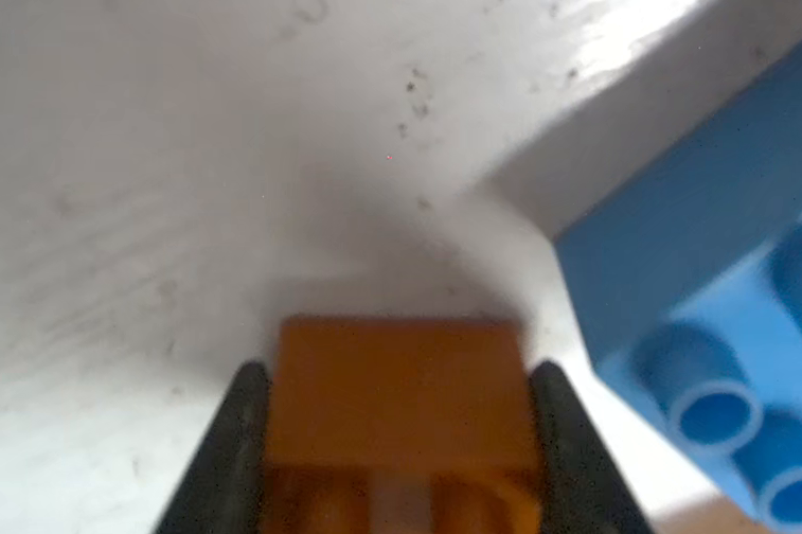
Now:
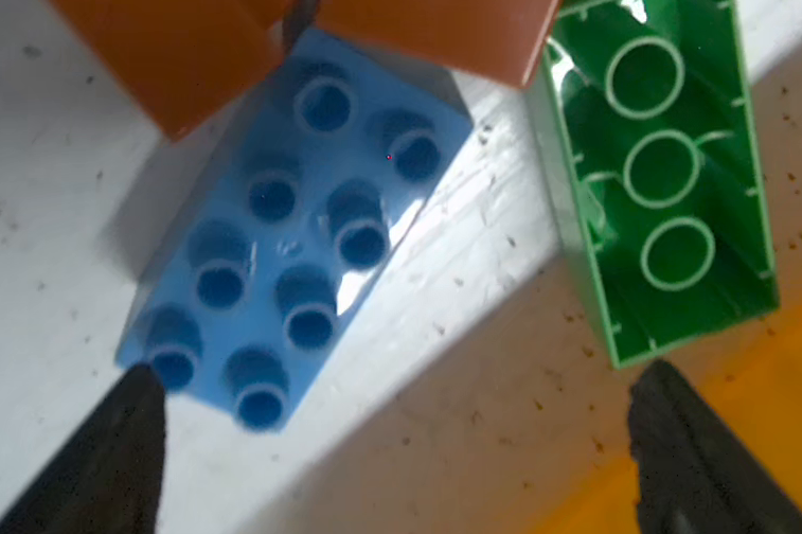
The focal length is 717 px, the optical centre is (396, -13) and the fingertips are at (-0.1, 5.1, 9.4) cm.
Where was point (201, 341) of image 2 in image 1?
[752, 387]
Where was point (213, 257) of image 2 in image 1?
out of view
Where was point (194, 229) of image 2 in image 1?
out of view
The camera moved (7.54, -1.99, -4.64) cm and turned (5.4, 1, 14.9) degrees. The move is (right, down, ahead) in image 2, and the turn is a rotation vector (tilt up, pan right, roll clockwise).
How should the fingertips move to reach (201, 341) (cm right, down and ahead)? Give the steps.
In image 1: (752, 387)
Lens distortion: small
Corrected for the turn = (752, 387) rotated by (-5.4, -1, -14.9) degrees = (858, 364)
Shift in x = 858 - 201 = 657 px
Pixels from centre = 858 - 396 = 462 px
Depth = (focal length * move right - pixels from centre * move ahead) / shift = (717 * 7.54 - 462 * (-4.64)) / 657 = (5406.18 - (-2143.68)) / 657 = 7549.86 / 657 = 11.5 cm
Right of the camera ≈ -3.1 cm
Down from the camera ≈ 5.3 cm
From the fingertips = (right, down, depth) - fingertips = (-3.1, 5.3, 11.5) - (-0.1, 5.1, 9.4) = (-3.0, 0.2, 2.1) cm
Would closing now pinch that exact spot? no
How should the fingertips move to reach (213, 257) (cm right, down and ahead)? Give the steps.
In image 1: out of view, so can't triangulate
Depth by eye ≈ 11.0 cm
Right of the camera ≈ -2.8 cm
Down from the camera ≈ 3.9 cm
From the fingertips = (right, down, depth) - fingertips = (-2.8, 3.9, 11.0) - (-0.1, 5.1, 9.4) = (-2.7, -1.2, 1.6) cm
Would closing now pinch that exact spot? no
